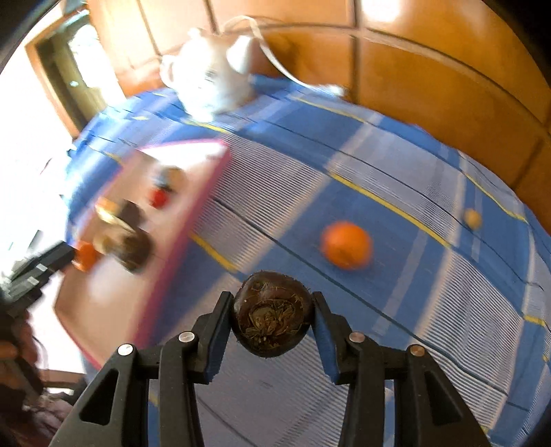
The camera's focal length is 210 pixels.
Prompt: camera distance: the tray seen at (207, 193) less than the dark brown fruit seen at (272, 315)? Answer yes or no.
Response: no

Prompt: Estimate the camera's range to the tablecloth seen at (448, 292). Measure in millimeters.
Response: The depth is 150 mm.

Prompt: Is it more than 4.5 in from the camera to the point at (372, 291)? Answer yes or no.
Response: yes

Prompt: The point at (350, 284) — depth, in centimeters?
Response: About 17 cm.

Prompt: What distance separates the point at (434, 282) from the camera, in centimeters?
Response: 16 cm, roughly.

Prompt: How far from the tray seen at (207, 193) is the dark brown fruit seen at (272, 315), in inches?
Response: approx 7 in

